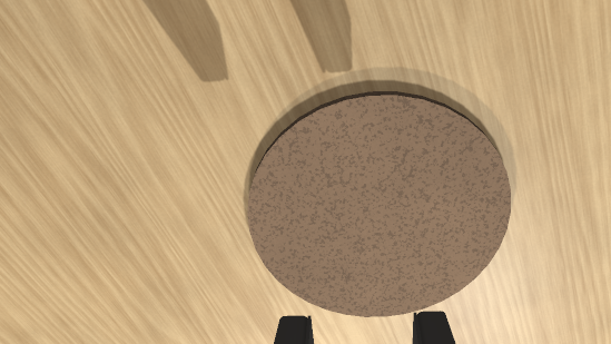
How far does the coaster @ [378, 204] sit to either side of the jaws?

It comes to 8 millimeters to the right.

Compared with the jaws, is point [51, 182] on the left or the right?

left

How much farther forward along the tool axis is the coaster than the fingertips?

Approximately 61 millimeters.

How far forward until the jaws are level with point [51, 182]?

63 millimeters along the approach axis.

